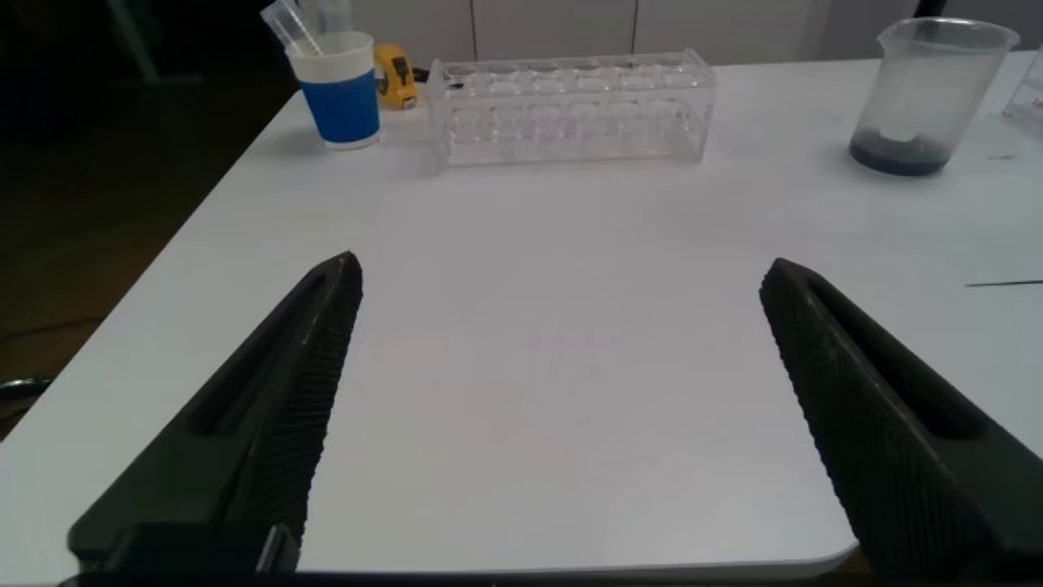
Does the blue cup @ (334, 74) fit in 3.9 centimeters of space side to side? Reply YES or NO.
NO.
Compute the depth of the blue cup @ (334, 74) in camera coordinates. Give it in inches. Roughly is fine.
Roughly 18 inches from the viewpoint.
